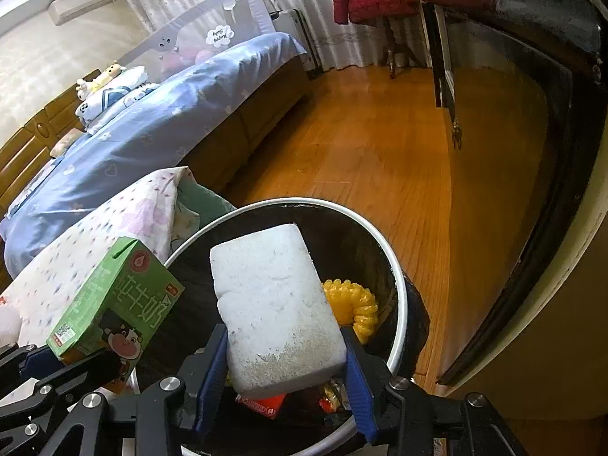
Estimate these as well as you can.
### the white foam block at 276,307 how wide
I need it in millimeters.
around 45 millimeters

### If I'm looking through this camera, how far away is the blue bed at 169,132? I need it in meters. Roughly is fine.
around 0.76 meters

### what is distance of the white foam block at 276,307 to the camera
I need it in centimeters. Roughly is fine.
around 12 centimeters

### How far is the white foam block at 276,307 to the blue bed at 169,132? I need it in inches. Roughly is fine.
around 34 inches

